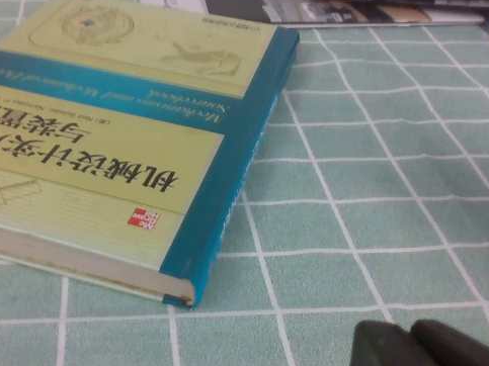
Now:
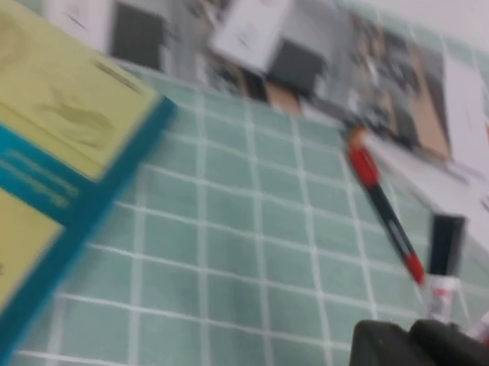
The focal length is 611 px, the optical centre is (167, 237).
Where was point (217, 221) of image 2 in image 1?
[385, 117]
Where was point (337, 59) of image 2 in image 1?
out of view
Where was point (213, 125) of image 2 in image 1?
[341, 50]
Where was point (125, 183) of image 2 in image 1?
[272, 96]
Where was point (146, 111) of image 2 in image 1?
[269, 41]
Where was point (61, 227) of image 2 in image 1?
[223, 135]
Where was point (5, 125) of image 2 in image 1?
[138, 76]
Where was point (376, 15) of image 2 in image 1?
out of view
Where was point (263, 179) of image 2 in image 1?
[417, 76]
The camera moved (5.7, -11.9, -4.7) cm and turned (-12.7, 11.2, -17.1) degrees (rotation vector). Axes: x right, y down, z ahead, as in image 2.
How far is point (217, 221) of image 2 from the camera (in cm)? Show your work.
In image 1: (385, 117)
Lens distortion: small
Without the rotation = (385, 117) rotated by (12.7, -11.2, 17.1) degrees = (313, 35)
Shift in y = 35 - 221 = -186 px
Pixels from centre = 35 - 237 = -202 px
Depth = (focal length * move down - pixels from centre * move ahead) / shift = (611 * (-11.9) - (-202) * (-4.7)) / (-186) = (-7270.9 - 949.4) / (-186) = -8220.3 / (-186) = 44.2 cm
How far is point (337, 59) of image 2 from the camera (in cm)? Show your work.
In image 1: out of view, so can't triangulate
Depth by eye ~ 59.4 cm
